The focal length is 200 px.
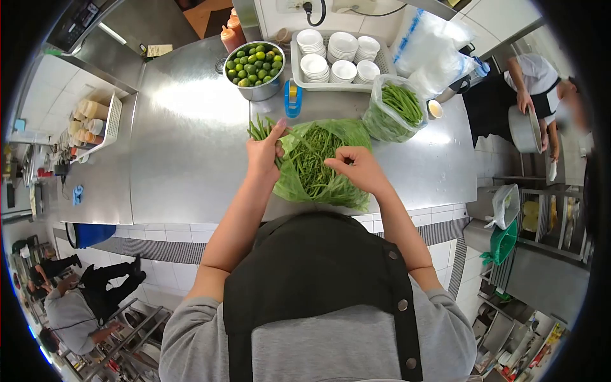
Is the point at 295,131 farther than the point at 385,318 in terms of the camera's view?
Yes

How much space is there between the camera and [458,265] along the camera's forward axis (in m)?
1.543

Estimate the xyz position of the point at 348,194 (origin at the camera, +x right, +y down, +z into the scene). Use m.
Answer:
(0.126, -0.006, 0.513)

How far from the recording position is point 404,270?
216mm

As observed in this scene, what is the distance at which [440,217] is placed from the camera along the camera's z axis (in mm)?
1491

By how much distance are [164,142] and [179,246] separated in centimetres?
121.7

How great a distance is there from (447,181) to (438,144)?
14.7cm

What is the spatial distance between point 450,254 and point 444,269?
16.8cm

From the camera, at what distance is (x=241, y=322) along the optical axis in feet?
0.580

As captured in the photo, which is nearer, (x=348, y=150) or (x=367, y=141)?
(x=348, y=150)

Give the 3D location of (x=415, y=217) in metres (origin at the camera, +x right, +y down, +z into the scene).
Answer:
(1.025, 0.188, 1.539)

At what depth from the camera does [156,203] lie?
1.968 feet

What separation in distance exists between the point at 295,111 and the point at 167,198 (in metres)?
0.537

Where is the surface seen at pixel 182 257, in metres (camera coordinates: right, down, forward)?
(-1.048, 0.536, 1.436)

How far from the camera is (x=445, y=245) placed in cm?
154.8

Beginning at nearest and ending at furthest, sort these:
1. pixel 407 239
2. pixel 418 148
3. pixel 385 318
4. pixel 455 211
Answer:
pixel 385 318
pixel 407 239
pixel 418 148
pixel 455 211

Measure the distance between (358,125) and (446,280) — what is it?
204.3 centimetres

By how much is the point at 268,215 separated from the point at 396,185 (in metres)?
0.432

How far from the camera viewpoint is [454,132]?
0.588m

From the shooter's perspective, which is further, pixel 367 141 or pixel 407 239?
pixel 367 141

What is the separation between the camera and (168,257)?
143.9 centimetres

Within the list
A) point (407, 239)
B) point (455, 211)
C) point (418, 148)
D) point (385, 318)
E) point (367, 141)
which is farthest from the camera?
point (455, 211)

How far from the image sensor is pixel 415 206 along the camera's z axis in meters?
0.598
